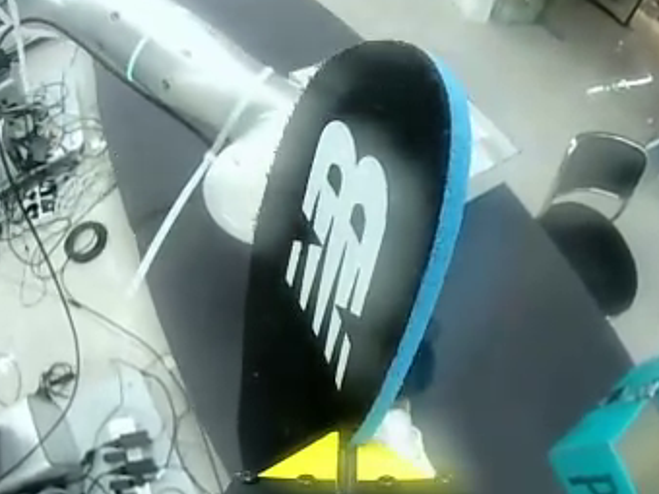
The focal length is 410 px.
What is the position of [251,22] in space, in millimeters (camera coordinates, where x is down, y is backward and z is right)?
(-643, -1028, -228)

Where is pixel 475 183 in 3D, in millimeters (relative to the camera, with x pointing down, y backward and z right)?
(-118, -696, 259)

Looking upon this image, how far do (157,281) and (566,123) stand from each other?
8.596 feet

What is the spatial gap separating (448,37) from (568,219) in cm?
211.7

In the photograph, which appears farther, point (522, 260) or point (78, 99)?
point (78, 99)

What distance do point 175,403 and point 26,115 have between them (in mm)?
1738

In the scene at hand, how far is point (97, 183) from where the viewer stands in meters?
1.642

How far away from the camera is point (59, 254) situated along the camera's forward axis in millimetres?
1447

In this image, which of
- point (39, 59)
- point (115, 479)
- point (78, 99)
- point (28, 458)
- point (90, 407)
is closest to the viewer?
point (28, 458)

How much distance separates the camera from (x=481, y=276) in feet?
2.220

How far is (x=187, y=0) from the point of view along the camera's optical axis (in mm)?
1099

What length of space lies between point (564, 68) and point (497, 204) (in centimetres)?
278.9

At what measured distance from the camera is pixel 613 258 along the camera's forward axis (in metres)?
0.991

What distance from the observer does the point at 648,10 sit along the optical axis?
3761mm

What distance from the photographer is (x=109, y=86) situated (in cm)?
86.1

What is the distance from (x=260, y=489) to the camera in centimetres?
7.7

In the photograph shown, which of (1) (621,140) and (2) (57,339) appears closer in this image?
(1) (621,140)

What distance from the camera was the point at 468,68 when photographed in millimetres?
2404

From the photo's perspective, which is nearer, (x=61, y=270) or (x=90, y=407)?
(x=90, y=407)

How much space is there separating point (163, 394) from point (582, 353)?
1.193 m

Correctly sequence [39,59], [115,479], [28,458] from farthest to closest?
[39,59], [115,479], [28,458]

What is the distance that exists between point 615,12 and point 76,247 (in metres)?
6.064

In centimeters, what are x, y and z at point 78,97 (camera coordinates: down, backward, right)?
(-85.6, -186.0, -139.2)
